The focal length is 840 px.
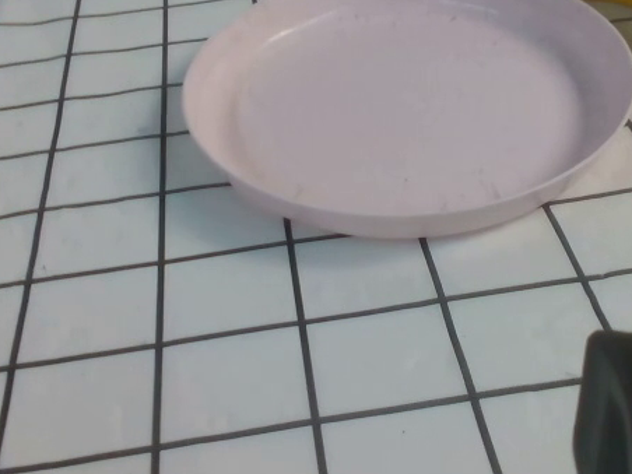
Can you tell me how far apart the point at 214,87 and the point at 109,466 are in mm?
190

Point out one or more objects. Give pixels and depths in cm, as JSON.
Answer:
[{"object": "pink plate", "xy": [413, 99], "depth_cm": 36.8}]

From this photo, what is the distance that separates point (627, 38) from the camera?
389 millimetres

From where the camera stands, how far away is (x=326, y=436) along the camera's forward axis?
0.252 meters

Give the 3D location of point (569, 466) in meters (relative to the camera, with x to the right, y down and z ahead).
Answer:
(0.071, 0.064, 0.238)

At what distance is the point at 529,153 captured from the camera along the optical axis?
334 mm

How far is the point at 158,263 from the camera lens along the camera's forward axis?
12.30 inches

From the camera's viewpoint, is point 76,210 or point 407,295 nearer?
point 407,295

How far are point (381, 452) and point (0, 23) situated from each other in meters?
0.336

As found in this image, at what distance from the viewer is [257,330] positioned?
0.285 metres

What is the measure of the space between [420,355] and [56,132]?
0.204 metres

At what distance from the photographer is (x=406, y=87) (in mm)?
376

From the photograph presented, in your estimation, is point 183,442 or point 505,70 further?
point 505,70

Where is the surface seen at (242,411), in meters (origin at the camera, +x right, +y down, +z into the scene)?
(-0.023, 0.054, 0.262)

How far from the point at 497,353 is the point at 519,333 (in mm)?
11

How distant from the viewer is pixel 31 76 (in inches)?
16.40

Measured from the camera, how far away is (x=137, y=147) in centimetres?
36.5

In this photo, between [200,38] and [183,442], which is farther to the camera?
[200,38]
